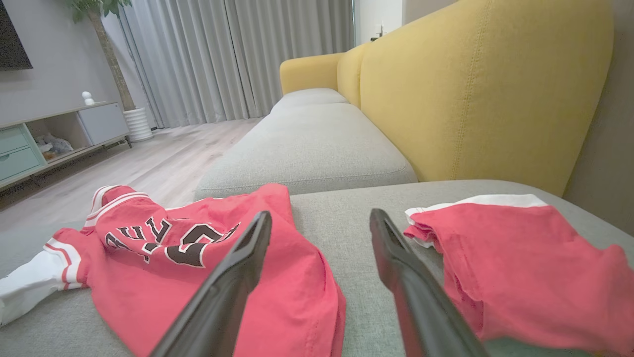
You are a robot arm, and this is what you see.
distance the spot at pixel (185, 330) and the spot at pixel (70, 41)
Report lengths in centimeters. 365.7
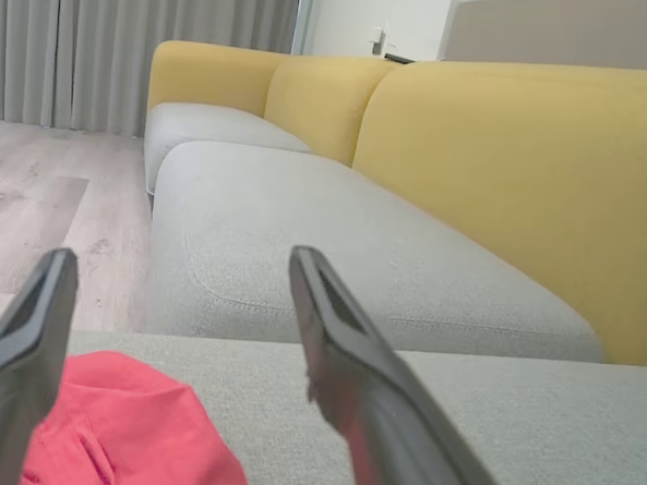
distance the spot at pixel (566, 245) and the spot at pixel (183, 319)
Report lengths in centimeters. 62.6
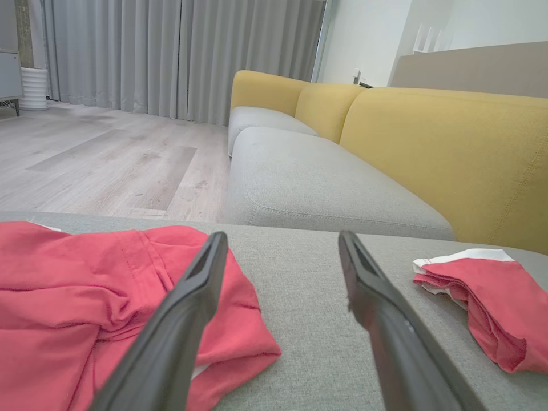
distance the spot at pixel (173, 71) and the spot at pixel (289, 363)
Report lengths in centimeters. 362.6
